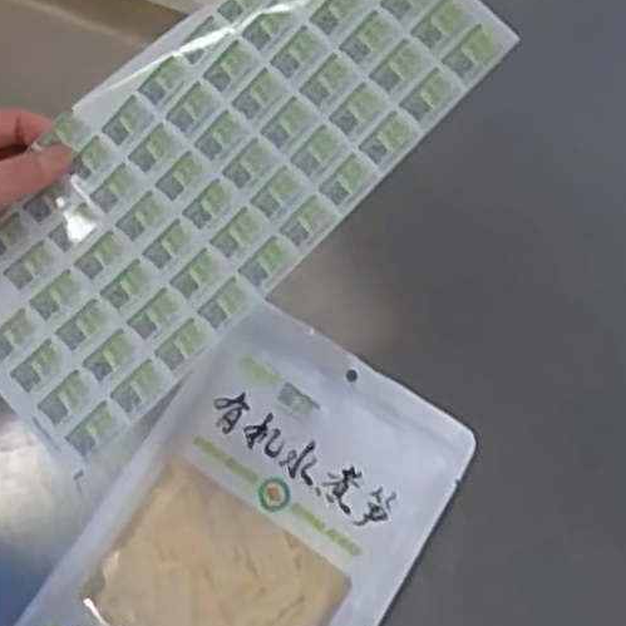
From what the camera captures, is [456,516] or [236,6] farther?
[456,516]

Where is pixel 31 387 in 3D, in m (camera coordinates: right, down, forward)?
(-0.135, 0.034, 0.437)

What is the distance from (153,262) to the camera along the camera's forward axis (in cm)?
44.4

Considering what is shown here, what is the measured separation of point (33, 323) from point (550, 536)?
1.147ft

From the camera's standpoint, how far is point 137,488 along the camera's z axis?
1.757 ft

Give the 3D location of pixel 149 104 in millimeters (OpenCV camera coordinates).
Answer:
(-83, -105, 438)

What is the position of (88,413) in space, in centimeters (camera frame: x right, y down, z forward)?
(-10.7, 4.6, 43.4)

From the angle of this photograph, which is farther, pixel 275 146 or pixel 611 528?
pixel 611 528

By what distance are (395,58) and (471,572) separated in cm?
33.2

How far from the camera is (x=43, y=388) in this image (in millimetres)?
436

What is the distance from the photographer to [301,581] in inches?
20.50

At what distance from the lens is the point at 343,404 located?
0.569 metres

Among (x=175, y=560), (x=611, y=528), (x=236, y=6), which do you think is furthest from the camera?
(x=611, y=528)

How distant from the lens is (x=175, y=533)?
51.8cm

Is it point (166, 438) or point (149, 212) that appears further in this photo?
point (166, 438)

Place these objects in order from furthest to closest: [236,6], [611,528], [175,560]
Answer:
1. [611,528]
2. [175,560]
3. [236,6]

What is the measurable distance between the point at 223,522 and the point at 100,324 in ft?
0.486

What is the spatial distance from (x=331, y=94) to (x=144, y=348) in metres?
0.152

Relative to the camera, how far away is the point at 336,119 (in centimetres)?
42.5

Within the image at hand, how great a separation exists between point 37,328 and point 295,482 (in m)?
0.181

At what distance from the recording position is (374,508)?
53.9 centimetres

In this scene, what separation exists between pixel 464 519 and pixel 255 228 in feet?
0.873

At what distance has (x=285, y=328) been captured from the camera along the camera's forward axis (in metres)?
0.576
